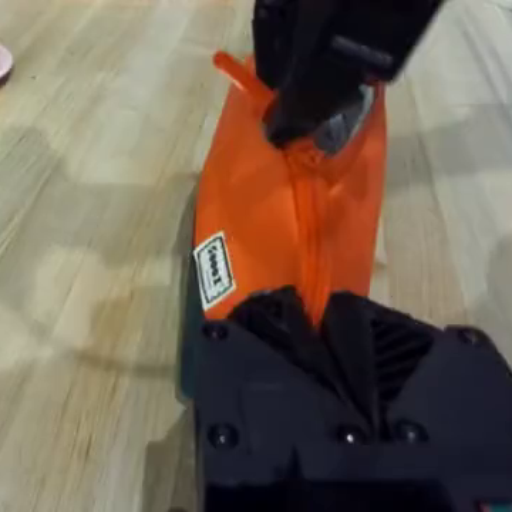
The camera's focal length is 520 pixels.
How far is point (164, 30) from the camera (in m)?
0.513
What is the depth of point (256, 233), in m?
0.233
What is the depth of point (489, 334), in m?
0.299
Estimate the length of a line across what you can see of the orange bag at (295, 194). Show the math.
Actual size ~ 9.2 cm
Endpoints: (199, 182), (380, 205)
Size in the image = sqrt((380 - 199)**2 + (205 - 182)**2) = 182 px
